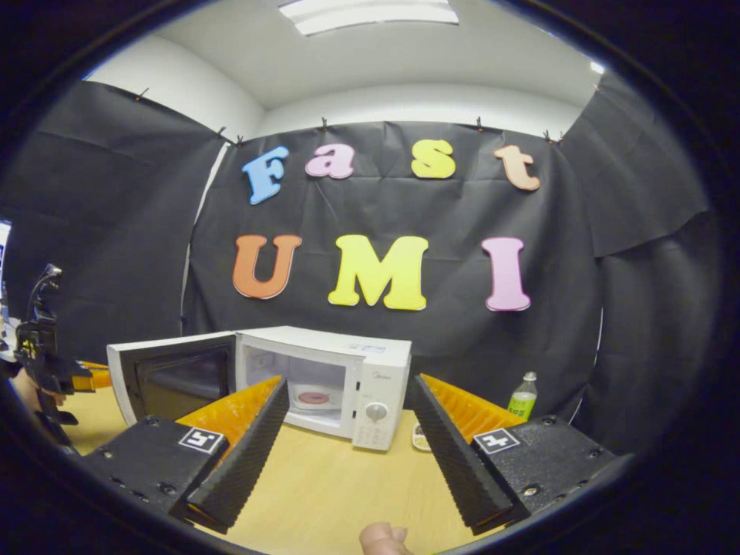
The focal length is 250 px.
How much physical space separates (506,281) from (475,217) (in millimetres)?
289

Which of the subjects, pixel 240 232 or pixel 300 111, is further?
pixel 300 111

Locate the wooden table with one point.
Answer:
(326, 493)

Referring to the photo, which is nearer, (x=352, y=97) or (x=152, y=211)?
(x=152, y=211)

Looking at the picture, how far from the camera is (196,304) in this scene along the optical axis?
2.930 feet

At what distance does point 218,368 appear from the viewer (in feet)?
1.551

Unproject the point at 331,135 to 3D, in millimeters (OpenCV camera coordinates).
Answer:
(-170, -812, 1034)

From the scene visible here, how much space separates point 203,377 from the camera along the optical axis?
1.369ft

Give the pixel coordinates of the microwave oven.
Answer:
[341,385]

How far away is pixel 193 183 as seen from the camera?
3.241 ft

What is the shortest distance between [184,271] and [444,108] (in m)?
1.798

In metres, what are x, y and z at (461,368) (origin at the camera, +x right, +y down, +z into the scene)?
(0.313, 0.338, 0.734)

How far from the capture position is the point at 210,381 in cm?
43.5

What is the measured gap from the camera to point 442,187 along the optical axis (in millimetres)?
901

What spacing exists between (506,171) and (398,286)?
0.743 meters

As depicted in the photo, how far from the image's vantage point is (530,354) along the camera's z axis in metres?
0.685

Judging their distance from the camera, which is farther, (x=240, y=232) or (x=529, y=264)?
(x=240, y=232)

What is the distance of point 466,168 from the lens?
90.2 centimetres

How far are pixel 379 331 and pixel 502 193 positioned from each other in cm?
78.0
